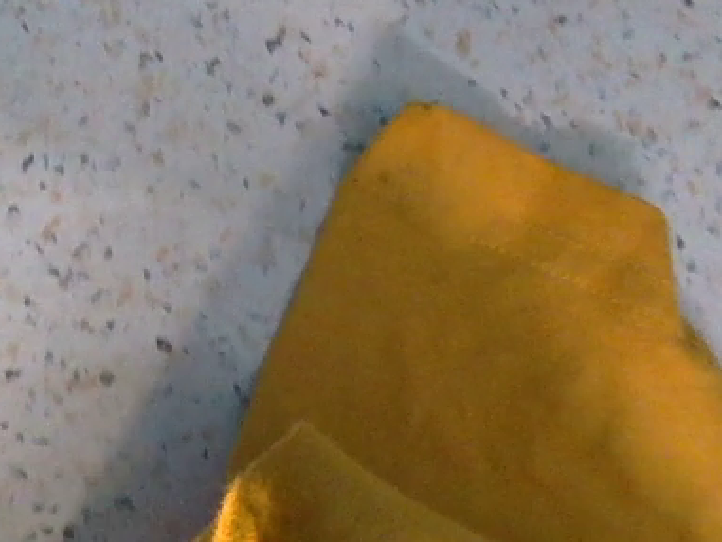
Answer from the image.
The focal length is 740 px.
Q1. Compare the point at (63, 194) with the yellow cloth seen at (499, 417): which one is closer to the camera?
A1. the point at (63, 194)

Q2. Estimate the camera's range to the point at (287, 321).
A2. 0.152 metres

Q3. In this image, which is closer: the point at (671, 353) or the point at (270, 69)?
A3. the point at (270, 69)

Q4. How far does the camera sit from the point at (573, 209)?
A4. 0.171 metres

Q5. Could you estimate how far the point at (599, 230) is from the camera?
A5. 0.172 metres

